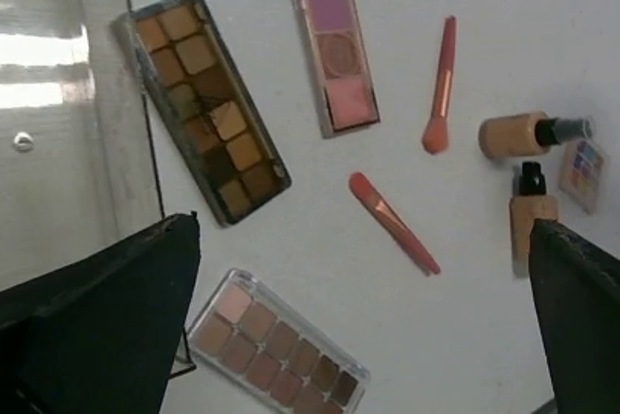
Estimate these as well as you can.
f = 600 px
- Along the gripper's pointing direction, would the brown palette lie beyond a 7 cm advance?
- Yes
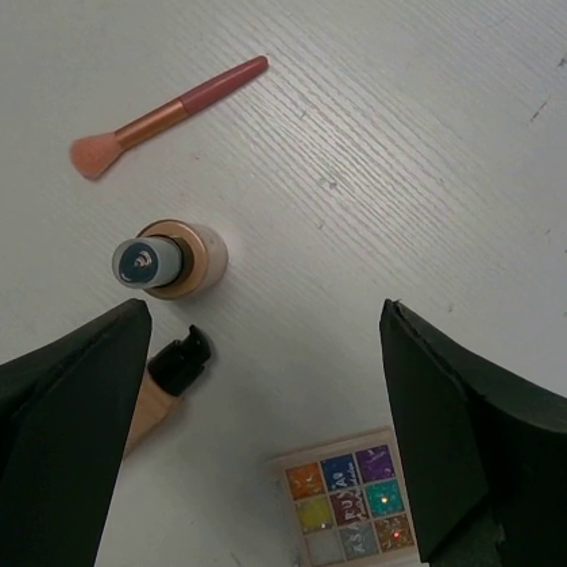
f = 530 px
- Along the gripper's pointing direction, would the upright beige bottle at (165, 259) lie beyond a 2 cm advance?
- Yes
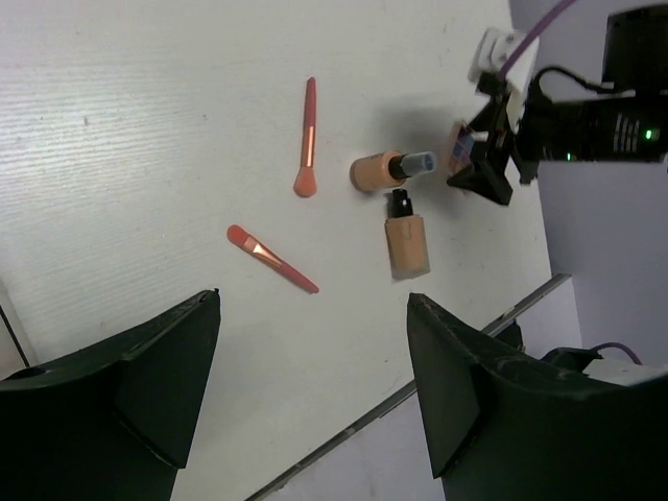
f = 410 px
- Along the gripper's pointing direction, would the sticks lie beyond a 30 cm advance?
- No
